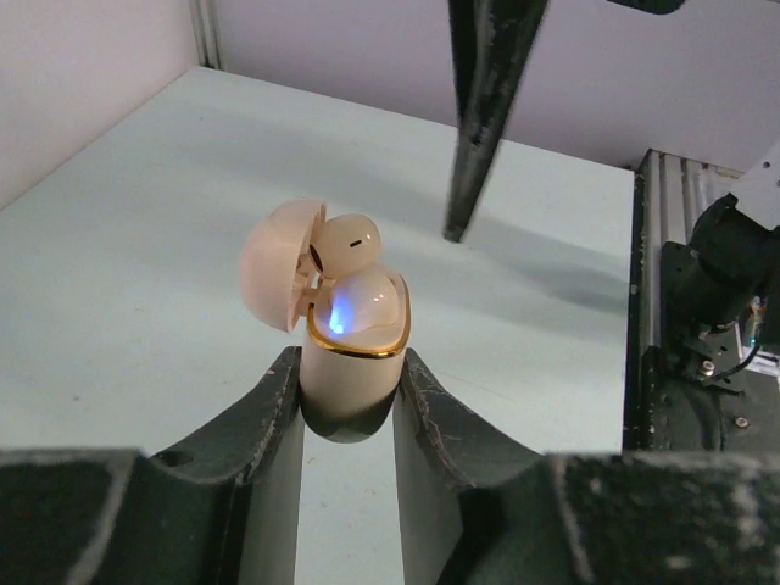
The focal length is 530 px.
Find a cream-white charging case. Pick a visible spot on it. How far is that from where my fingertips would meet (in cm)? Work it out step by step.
Where the fingertips would meet: pixel (353, 360), depth ≈ 14.9 cm
Cream-white charging case: pixel (350, 368), depth ≈ 10.6 cm
Forward = object depth − fingertip depth = 10.6 − 14.9 = -4.3 cm
Right of the fingertips ≈ 0.0 cm
Down from the fingertips ≈ -0.4 cm
Total distance = √(forward² + right² + down²) = √((-4.3)² + 0.0² + (-0.4)²) = 4.3 cm
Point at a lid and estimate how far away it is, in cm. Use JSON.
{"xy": [278, 277], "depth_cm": 10.5}
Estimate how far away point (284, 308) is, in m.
0.10
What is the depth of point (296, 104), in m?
0.80
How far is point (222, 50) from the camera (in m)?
0.90
